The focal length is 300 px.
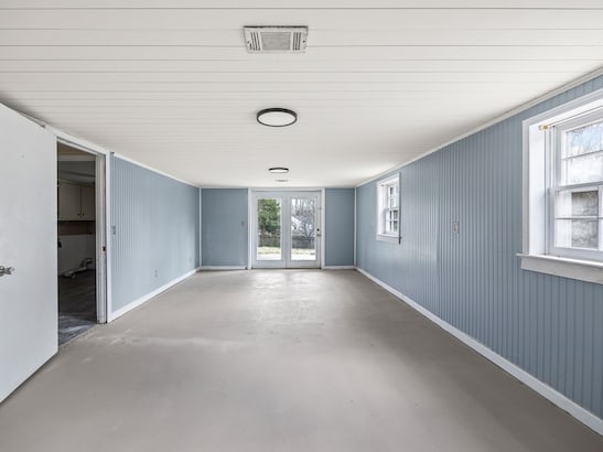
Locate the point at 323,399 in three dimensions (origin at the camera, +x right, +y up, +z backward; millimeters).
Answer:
(142, -1178, -2052)

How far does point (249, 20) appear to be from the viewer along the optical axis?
132 centimetres

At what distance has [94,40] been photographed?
1.40m

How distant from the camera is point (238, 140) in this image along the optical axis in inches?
127

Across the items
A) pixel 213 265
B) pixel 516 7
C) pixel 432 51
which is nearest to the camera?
pixel 516 7

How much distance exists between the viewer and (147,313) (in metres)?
3.87

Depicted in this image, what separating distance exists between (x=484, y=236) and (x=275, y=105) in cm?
220

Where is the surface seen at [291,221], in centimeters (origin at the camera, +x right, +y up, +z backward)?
(-28, 13, -776)

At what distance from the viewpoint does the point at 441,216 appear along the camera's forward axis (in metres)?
3.64

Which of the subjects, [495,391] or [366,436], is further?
[495,391]

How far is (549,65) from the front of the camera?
5.96 ft

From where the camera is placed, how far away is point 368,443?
1.65m

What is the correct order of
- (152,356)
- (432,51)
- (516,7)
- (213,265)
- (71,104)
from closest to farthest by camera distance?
(516,7), (432,51), (71,104), (152,356), (213,265)

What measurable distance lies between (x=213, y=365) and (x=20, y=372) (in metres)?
1.37

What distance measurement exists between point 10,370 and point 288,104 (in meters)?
2.72

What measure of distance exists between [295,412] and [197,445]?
61 cm

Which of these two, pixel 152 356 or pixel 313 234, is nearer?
pixel 152 356

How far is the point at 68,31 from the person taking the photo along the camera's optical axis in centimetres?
133

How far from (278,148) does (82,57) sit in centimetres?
224

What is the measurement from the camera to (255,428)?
1.74 metres

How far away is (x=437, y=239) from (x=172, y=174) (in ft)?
14.9

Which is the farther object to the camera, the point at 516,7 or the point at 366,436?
the point at 366,436

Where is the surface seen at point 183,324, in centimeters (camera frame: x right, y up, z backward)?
(-140, -116, -347)
